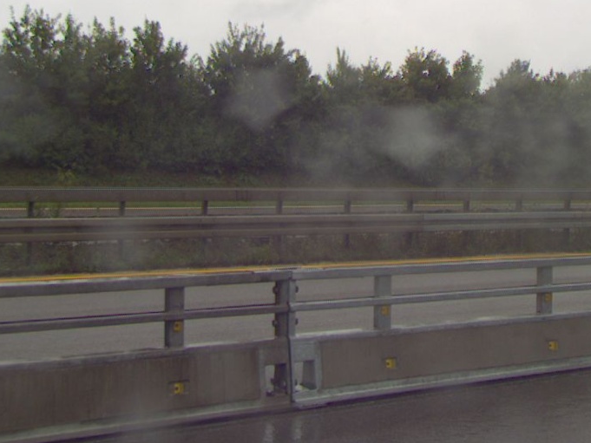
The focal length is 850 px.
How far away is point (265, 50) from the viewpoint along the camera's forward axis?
4210cm

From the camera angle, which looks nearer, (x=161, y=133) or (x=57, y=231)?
(x=57, y=231)

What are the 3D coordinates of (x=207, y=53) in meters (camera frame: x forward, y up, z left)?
(42.06, 8.03, 4.33)

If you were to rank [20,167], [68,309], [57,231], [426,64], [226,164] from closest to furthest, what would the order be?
[68,309] → [57,231] → [20,167] → [226,164] → [426,64]

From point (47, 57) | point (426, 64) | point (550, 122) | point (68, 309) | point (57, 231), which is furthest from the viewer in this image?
point (550, 122)

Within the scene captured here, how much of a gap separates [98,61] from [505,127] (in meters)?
24.4

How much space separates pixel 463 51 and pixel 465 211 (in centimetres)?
3436

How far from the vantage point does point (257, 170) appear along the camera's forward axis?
137 feet

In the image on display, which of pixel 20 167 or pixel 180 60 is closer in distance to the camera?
pixel 20 167

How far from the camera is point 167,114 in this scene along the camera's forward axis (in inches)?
1569

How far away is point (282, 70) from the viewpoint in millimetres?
42228

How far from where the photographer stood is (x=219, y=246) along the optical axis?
44.5ft

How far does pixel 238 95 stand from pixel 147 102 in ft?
15.7

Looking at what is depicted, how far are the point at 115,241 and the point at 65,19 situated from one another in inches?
1090

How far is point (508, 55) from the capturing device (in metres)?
51.7

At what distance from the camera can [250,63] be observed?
42.2 metres

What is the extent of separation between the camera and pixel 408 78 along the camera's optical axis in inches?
1880

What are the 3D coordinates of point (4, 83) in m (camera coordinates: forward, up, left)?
(38.07, 5.94, 12.98)

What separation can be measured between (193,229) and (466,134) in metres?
37.7

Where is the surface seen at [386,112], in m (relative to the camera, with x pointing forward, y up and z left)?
(45.88, 5.68, -4.94)

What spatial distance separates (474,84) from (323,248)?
36.9 meters

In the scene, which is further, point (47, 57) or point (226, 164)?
point (226, 164)

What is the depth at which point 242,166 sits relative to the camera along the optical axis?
41673 millimetres
